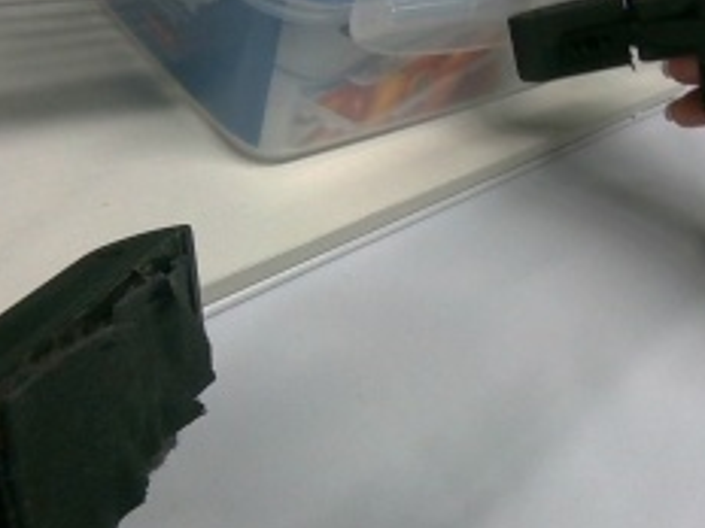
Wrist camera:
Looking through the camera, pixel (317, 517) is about 16.3 centimetres away.
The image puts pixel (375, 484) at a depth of 17.1 centimetres.
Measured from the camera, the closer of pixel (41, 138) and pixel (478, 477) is pixel (478, 477).
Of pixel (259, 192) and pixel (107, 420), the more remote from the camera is pixel (259, 192).
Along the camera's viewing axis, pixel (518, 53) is 22.2 centimetres out.
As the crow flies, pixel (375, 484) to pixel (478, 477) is 2.8 centimetres.
